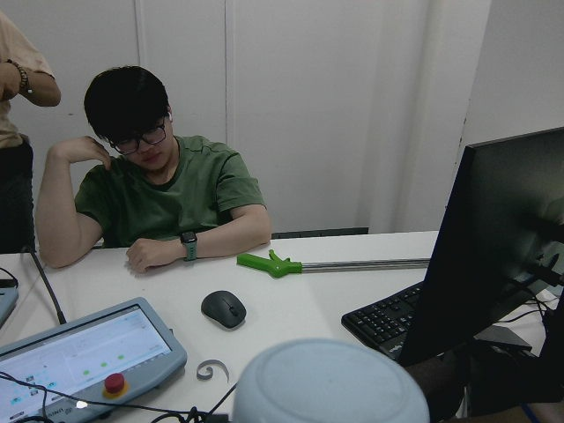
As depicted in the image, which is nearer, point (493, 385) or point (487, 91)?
point (493, 385)

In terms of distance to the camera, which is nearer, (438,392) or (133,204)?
(438,392)

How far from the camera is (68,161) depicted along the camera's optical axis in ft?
3.095

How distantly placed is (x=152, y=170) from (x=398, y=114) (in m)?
1.395

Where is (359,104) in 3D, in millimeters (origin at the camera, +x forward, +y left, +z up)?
(2317, -437, 601)

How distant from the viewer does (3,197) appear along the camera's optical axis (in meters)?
1.204

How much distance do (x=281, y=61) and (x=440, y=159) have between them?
3.107 ft

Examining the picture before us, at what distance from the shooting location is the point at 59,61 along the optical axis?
1917 mm

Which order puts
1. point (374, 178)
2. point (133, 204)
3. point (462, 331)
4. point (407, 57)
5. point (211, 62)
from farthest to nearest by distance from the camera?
point (374, 178) → point (211, 62) → point (407, 57) → point (133, 204) → point (462, 331)

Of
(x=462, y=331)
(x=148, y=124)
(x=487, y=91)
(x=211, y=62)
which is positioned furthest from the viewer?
(x=211, y=62)

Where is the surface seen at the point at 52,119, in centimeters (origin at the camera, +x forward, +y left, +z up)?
(200.8, 113.8, 44.8)

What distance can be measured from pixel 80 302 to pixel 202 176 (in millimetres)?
451

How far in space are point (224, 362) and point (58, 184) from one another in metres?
0.562

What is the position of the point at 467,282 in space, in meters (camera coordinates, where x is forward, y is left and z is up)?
(0.532, -0.241, -0.094)

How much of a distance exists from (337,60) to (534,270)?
5.882 ft

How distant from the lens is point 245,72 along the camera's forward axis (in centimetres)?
211.4

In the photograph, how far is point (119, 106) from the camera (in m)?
0.913

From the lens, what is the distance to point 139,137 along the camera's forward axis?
951 millimetres

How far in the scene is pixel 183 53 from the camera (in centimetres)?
201.8

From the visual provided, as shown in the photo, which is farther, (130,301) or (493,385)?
(130,301)

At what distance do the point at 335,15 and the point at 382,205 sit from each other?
3.386ft

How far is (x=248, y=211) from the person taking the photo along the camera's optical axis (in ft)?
3.655

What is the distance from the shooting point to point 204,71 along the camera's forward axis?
6.801 ft
